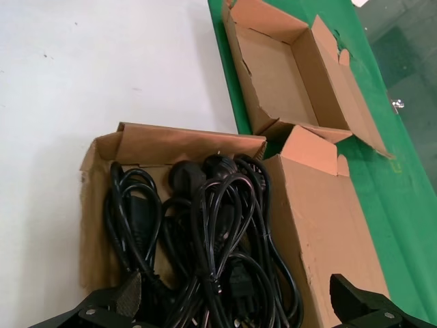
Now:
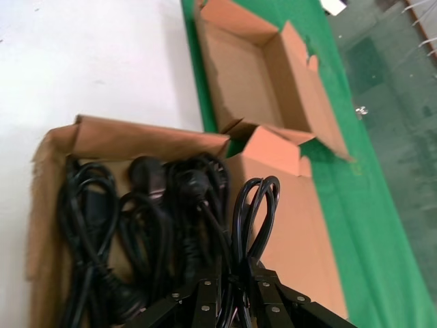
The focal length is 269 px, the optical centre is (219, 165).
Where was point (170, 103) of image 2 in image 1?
[204, 106]
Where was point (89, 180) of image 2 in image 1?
[132, 186]
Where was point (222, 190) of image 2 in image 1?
[262, 193]
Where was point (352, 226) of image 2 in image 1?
[395, 227]
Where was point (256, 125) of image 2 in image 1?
[292, 125]
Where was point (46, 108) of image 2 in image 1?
[88, 118]
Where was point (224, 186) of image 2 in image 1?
[264, 189]
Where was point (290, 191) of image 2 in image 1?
[329, 192]
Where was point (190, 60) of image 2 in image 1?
[220, 62]
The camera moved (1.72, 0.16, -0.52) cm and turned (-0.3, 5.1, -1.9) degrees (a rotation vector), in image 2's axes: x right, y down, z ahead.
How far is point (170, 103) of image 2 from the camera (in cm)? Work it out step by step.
Same point in image 1: (204, 106)
Lens distortion: small
Corrected for the turn = (204, 106) rotated by (0.3, -5.1, 1.9) degrees = (182, 103)
Disparity in x = 182 - 170 = 12 px
Pixels from centre = 182 - 219 = -37 px
Depth = (focal length · move right - pixels from centre · move ahead) / disparity = (269 · 1.72 - (-37) · (-0.52)) / 12 = (462.68 - 19.24) / 12 = 443.44 / 12 = 37.0 cm
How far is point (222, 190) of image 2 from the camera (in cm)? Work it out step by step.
Same point in image 1: (262, 193)
Lens distortion: small
Corrected for the turn = (262, 193) rotated by (0.3, -5.1, 1.9) degrees = (237, 192)
Disparity in x = 237 - 222 = 15 px
Pixels from centre = 237 - 219 = 18 px
Depth = (focal length · move right - pixels from centre · move ahead) / disparity = (269 · 1.72 - 18 · (-0.52)) / 15 = (462.68 - (-9.36)) / 15 = 472.04 / 15 = 31.5 cm
